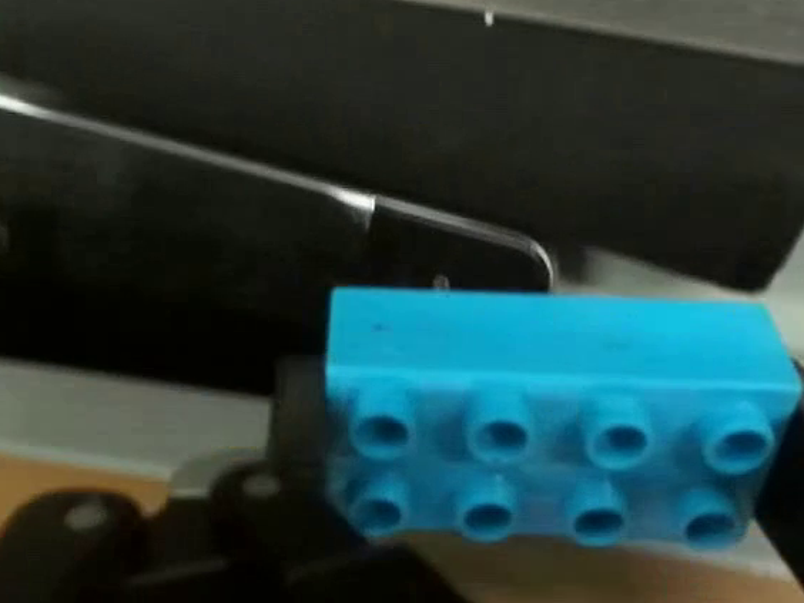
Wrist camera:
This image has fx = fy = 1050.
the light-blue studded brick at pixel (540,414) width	3.6 cm
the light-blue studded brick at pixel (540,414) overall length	6.5 cm
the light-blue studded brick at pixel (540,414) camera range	14.8 cm
